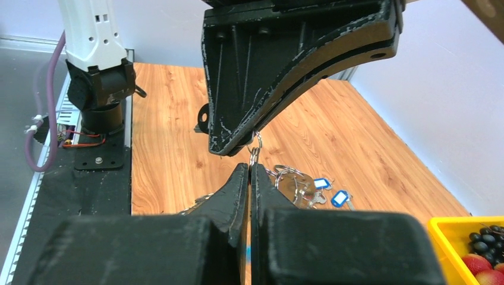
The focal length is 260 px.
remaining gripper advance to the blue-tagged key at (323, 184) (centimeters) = 18.1
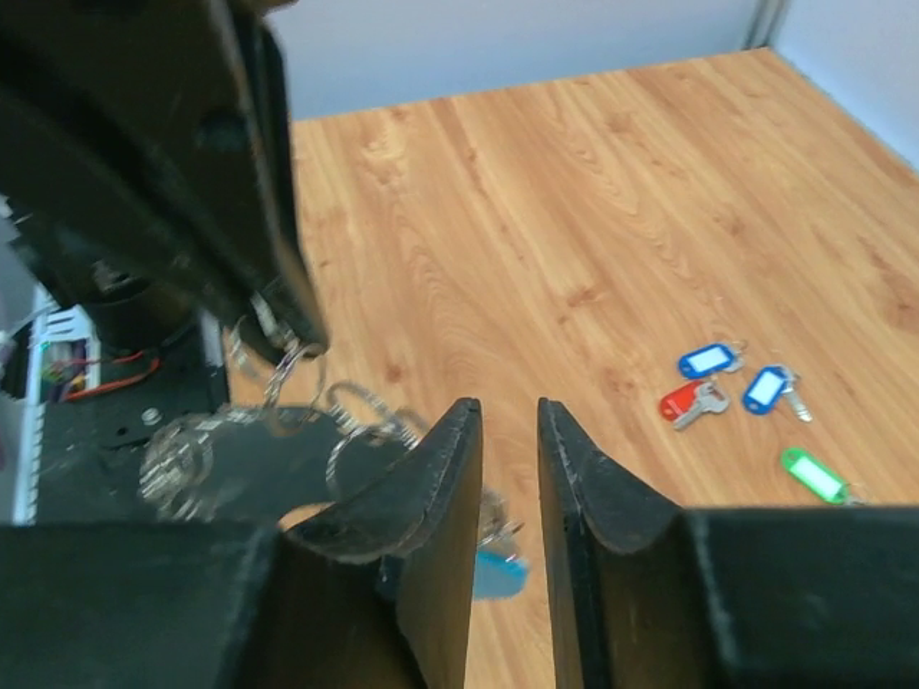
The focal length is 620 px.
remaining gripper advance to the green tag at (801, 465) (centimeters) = 12.7
